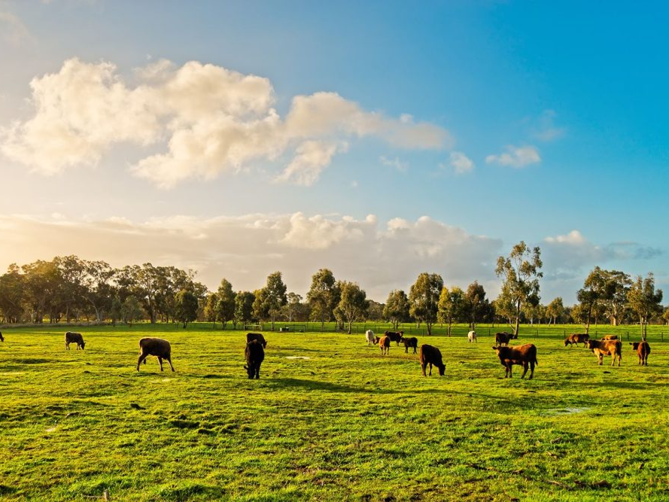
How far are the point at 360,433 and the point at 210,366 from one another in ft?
58.3

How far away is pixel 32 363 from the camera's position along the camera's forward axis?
3022cm

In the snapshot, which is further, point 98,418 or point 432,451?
point 98,418

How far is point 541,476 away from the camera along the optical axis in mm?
10304

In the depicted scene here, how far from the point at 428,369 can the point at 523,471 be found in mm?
18458

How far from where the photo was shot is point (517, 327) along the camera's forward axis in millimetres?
68321

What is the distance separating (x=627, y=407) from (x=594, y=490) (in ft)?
32.1

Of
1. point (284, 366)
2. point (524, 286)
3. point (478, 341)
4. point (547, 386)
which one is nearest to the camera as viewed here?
point (547, 386)

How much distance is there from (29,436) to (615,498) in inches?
608

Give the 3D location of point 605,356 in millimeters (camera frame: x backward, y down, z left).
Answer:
(-38172, 9221, -23608)

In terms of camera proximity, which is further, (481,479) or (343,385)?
(343,385)

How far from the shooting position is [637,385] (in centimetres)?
2233

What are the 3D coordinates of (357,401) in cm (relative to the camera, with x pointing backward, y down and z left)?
(-1804, 614, -96)

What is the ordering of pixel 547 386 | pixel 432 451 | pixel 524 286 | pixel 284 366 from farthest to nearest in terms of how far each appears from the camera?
pixel 524 286 → pixel 284 366 → pixel 547 386 → pixel 432 451

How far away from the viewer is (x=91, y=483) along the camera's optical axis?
394 inches

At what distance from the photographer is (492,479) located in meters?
10.2

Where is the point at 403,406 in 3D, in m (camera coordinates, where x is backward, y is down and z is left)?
(-16.95, 5.99, -2.66)

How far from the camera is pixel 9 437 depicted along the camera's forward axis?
518 inches

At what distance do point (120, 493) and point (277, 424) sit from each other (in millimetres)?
5777

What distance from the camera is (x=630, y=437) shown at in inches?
499

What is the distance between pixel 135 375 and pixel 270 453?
15.8 m

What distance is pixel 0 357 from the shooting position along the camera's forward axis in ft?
110

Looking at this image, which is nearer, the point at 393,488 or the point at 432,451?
the point at 393,488
